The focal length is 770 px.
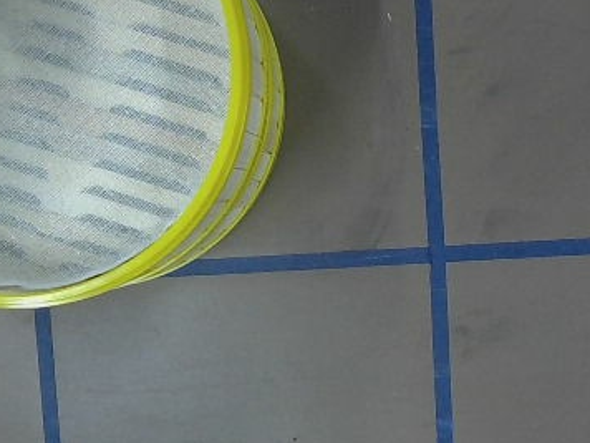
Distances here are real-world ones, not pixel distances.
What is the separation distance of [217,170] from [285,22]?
0.157 metres

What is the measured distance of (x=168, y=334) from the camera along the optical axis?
0.481 meters

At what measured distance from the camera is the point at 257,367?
18.70 inches

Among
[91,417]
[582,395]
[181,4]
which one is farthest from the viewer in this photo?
[91,417]

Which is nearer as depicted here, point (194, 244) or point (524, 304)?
point (194, 244)

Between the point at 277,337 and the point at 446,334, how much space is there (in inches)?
4.09

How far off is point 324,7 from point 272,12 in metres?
0.031

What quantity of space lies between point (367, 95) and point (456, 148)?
0.062m

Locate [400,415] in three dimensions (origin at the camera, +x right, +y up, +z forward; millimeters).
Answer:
(65, -120, 465)

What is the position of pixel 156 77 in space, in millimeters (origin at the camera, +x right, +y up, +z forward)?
(-67, 70, 385)

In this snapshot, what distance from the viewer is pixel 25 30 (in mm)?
393

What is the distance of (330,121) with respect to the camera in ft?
1.520

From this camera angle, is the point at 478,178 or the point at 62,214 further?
the point at 478,178

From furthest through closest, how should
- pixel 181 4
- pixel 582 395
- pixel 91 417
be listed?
pixel 91 417, pixel 582 395, pixel 181 4

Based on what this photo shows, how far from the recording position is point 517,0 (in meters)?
0.446

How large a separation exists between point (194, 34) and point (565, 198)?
9.19 inches

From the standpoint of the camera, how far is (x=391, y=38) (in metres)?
0.457

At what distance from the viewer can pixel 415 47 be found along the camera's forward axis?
17.92 inches

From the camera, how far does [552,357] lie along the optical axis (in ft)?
1.483

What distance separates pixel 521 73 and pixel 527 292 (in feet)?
0.430

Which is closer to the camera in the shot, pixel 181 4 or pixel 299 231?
pixel 181 4

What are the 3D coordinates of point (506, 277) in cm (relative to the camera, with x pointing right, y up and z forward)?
(12.8, -3.4, 45.4)

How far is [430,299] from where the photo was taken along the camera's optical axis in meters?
0.460
